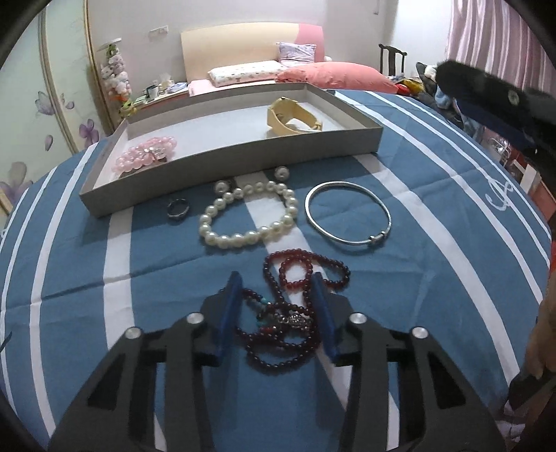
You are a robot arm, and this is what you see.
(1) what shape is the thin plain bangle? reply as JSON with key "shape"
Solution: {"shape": "round ring"}
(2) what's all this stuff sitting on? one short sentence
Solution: It's on a blue surface with white stripes.
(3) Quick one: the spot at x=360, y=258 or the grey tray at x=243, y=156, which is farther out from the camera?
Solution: The grey tray at x=243, y=156.
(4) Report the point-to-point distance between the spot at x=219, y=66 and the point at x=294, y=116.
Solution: 78.0 inches.
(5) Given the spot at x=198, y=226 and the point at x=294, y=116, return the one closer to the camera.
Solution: The spot at x=198, y=226.
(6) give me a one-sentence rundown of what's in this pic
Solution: Black gripper fingers reach over a dark red string bracelet, with a white beaded bracelet, a thin bangle, small round pieces and a grey tray holding a few more items nearby.
